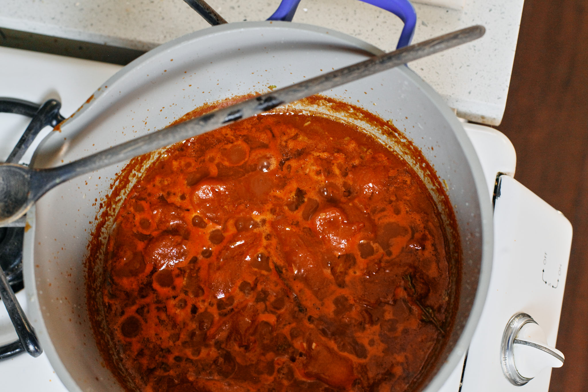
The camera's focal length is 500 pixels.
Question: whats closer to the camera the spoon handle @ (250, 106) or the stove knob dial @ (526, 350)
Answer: The spoon handle

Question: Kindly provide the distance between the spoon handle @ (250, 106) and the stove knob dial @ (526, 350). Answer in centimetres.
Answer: 25.5 cm

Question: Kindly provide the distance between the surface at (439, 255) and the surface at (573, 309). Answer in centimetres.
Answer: 18.8 cm

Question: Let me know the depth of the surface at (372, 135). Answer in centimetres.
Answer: 39.7 cm

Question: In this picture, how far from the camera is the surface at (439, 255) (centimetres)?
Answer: 37.5 cm

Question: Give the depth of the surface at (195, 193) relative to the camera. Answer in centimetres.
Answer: 37.3 cm

